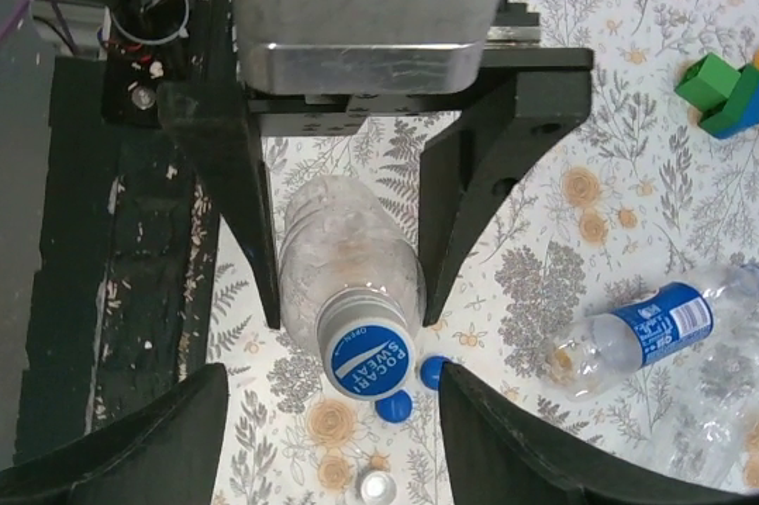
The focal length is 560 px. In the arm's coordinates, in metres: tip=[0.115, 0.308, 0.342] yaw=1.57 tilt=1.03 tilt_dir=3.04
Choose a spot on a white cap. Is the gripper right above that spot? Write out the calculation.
White cap: pixel (368, 352)
Going straight down, the gripper lands at: (321, 375)
Error right in the picture: about 0.014 m
Error up in the picture: about 0.007 m
Picture right, in the arm's axes = (cos(yaw), sin(yaw)) = (cos(1.57), sin(1.57)) = (0.001, 1.000)
Picture up, in the arm's axes = (-sin(yaw), cos(yaw)) = (-1.000, 0.001)
Move = error right * picture right + error up * picture up = 0.014 * (0.001, 1.000) + 0.007 * (-1.000, 0.001) = (-0.007, 0.014) m
Target = tip + move = (0.115, 0.308) + (-0.007, 0.014) = (0.108, 0.322) m
Length of the move = sqrt((-0.007)^2 + 0.014^2) = 0.016 m
Lined up (within 0.02 m)? 0.016 < 0.02, so yes
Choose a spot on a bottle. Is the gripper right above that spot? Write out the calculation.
Bottle: pixel (352, 286)
Going straight down, the gripper lands at: (321, 375)
Error right in the picture: about 0.013 m
Error up in the picture: about 0.032 m
Picture right, in the arm's axes = (cos(yaw), sin(yaw)) = (cos(1.57), sin(1.57)) = (0.001, 1.000)
Picture up, in the arm's axes = (-sin(yaw), cos(yaw)) = (-1.000, 0.001)
Move = error right * picture right + error up * picture up = 0.013 * (0.001, 1.000) + 0.032 * (-1.000, 0.001) = (-0.032, 0.013) m
Target = tip + move = (0.115, 0.308) + (-0.032, 0.013) = (0.083, 0.321) m
Length of the move = sqrt((-0.032)^2 + 0.013^2) = 0.035 m
Lined up (within 0.02 m)? 0.035 >= 0.02, so no
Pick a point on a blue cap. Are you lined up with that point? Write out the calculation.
Blue cap: pixel (396, 408)
Going straight down, the gripper lands at: (321, 375)
Error right in the picture: about 0.101 m
Error up in the picture: about -0.022 m
Picture right, in the arm's axes = (cos(yaw), sin(yaw)) = (cos(1.57), sin(1.57)) = (0.001, 1.000)
Picture up, in the arm's axes = (-sin(yaw), cos(yaw)) = (-1.000, 0.001)
Move = error right * picture right + error up * picture up = 0.101 * (0.001, 1.000) + (-0.022) * (-1.000, 0.001) = (0.022, 0.101) m
Target = tip + move = (0.115, 0.308) + (0.022, 0.101) = (0.137, 0.409) m
Length of the move = sqrt(0.022^2 + 0.101^2) = 0.103 m
Lined up (within 0.02 m)? 0.103 >= 0.02, so no
